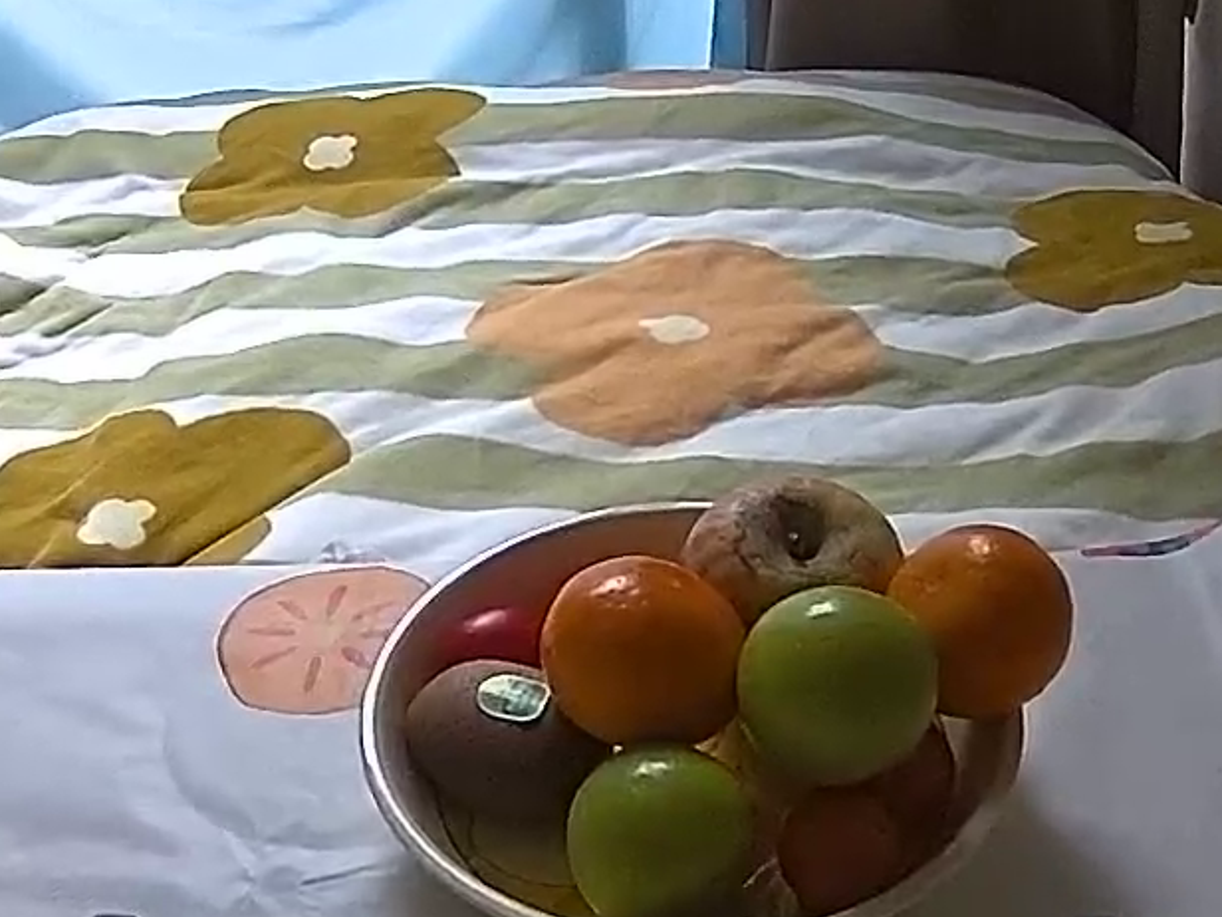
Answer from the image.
Would a person carrying the green fruit at (x=834, y=667) over to the orange at (x=635, y=642) have to move it toward the right or the left side of the photo?
A: left
B: right
A
Is the orange at (x=635, y=642) under 10 centimeters across?
A: Yes
B: No
A
What 3D move in camera directions (left/right, up/down, forward/back) takes the bowl at (x=393, y=685) to the position of the green fruit at (x=834, y=667)?
A: left: 12.6 centimeters, then up: 0.9 centimeters, then back: 6.8 centimeters
B: right: 12.6 centimeters, then up: 0.9 centimeters, then back: 6.8 centimeters
B
If the fingers spread to 2.3 centimeters, is the green fruit at (x=834, y=667) too wide for them?
A: No
B: Yes
B
